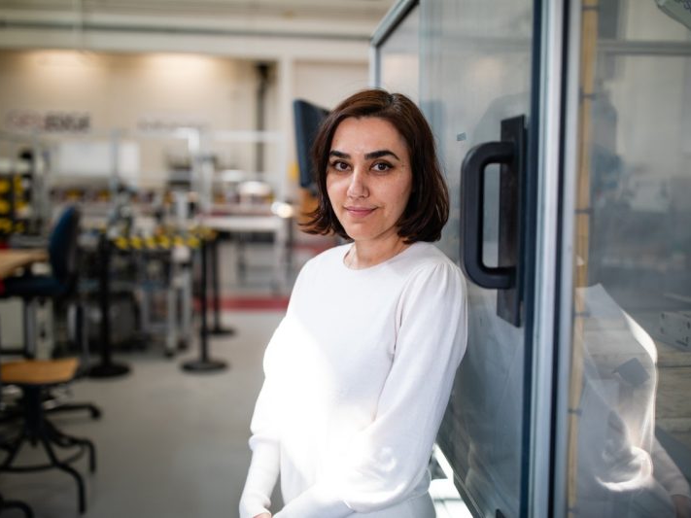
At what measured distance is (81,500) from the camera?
8.25ft

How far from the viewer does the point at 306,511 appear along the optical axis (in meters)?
1.03

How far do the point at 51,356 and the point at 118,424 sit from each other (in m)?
1.40

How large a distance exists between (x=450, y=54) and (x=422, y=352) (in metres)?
0.67

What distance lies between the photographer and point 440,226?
1.17m

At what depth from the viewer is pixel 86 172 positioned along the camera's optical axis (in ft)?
23.9

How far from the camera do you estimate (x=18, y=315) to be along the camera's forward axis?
4.46 metres

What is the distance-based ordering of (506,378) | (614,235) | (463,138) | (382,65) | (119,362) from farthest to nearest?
(119,362) → (382,65) → (463,138) → (506,378) → (614,235)

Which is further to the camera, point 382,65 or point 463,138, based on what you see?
point 382,65

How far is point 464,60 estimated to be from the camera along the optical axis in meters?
1.25

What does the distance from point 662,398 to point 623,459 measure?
11 centimetres

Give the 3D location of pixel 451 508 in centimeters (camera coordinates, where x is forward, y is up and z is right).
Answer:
(139, -54, 23)

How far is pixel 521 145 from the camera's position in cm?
96

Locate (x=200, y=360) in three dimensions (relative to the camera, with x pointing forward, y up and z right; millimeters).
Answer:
(4548, -723, -1036)

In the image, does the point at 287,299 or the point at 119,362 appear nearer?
the point at 119,362

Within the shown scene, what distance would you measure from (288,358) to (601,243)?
1.97 ft

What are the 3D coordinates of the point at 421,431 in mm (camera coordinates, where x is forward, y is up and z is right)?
(1000, -271, 119)

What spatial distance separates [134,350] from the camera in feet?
16.5

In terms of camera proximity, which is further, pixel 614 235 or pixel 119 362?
pixel 119 362

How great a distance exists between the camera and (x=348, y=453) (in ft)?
3.48

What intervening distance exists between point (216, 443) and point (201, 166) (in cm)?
350

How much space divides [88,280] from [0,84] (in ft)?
26.9

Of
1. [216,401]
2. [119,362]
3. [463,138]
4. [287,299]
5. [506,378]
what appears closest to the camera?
[506,378]
